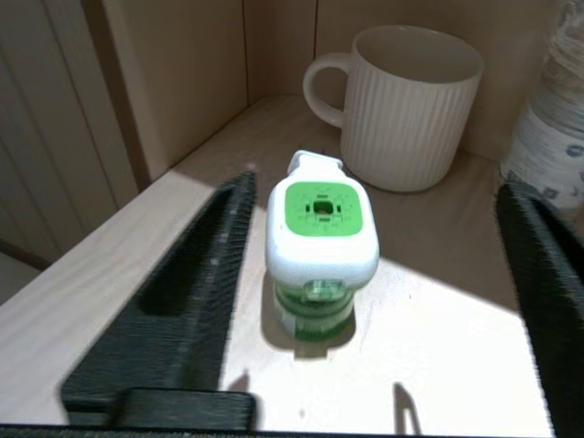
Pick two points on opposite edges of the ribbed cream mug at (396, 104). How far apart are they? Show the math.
Physical size ≈ 12.5 cm
Edge pixels: (304, 74), (463, 127)
Size in the image = √((463 - 304)² + (127 - 74)²) = 168 px
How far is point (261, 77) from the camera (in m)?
0.399
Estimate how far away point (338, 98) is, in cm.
37.8
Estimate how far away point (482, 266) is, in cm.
29.2
